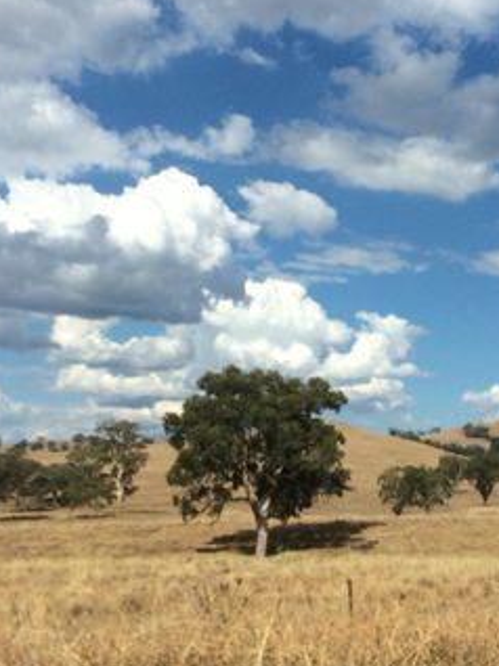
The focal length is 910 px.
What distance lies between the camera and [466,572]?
33195mm

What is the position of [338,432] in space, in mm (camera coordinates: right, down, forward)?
(4676, 5222, 47213)

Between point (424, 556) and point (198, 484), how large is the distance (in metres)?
11.7

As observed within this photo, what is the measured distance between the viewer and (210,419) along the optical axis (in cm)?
4559

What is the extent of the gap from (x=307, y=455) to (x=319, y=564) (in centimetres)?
785

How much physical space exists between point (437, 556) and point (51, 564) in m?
17.1

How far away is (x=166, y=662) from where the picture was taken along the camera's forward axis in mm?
6838

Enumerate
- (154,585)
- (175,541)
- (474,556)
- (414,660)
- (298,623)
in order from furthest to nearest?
(175,541) > (474,556) > (154,585) > (298,623) > (414,660)

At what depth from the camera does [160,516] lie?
7057 centimetres

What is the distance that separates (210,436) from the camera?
4395 cm

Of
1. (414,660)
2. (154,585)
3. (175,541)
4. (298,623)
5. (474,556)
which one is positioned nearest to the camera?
(414,660)

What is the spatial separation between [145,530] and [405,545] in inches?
655

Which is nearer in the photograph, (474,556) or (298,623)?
(298,623)

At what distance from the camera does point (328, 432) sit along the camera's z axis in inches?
1838

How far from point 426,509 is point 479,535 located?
1179 inches

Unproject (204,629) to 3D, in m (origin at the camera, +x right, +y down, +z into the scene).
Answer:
(-0.36, 2.43, 7.54)

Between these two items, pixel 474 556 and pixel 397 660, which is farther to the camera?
pixel 474 556

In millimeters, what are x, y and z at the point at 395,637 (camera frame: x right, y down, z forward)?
(1202, 2506, 7466)

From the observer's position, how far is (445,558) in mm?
39800

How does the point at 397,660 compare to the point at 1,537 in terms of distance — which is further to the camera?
the point at 1,537

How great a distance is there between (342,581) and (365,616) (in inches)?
879

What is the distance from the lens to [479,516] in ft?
194

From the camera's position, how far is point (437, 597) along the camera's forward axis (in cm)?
2337
